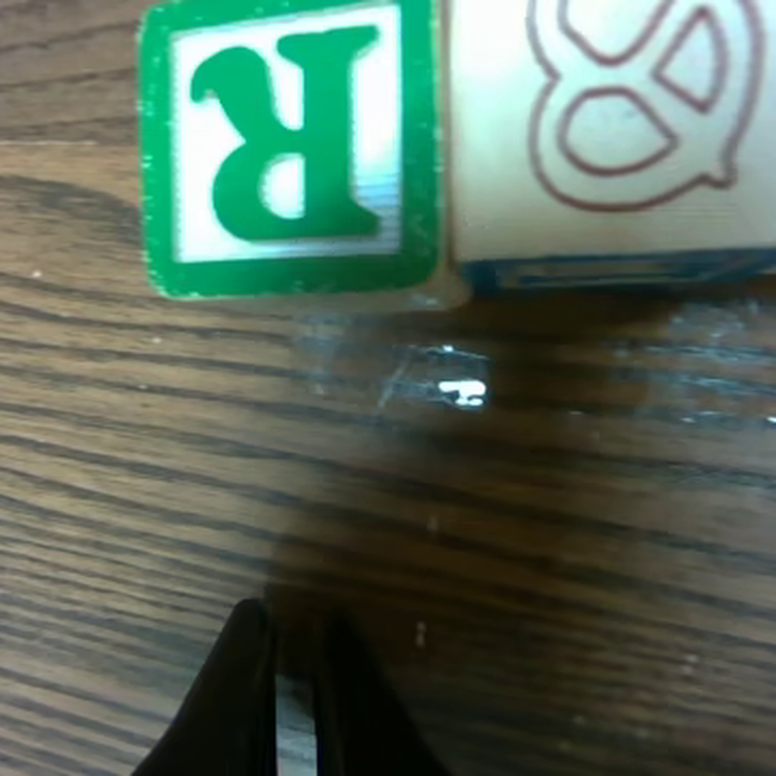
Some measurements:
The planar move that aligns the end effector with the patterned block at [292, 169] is 0.2 cm left and 6.2 cm up.
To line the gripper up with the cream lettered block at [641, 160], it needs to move 2.7 cm right.
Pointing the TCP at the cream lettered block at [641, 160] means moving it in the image up.
